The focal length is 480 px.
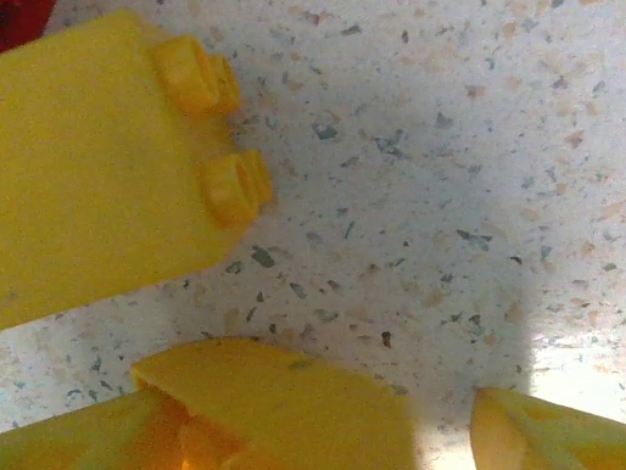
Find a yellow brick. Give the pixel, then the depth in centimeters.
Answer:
(285,424), 7.5 centimeters

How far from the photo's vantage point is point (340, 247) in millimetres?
90

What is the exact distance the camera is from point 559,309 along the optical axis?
3.58 inches

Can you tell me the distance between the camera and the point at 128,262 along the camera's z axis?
0.060 metres

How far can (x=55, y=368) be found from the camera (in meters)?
0.099

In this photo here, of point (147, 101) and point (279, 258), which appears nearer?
point (147, 101)

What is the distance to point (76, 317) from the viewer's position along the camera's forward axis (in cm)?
9.6

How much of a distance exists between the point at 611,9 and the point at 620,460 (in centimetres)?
7.2

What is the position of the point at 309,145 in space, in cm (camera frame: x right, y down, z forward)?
(-0.1, -1.6, 8.6)

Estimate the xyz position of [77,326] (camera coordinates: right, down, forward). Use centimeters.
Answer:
(-4.8, 1.9, 9.7)

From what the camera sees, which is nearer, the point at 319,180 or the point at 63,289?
the point at 63,289

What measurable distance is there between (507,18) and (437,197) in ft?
0.107

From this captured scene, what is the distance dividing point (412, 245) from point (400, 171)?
14 millimetres

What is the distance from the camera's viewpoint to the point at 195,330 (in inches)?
3.78

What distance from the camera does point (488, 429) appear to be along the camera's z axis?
83mm

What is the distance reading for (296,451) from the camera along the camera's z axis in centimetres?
7.0
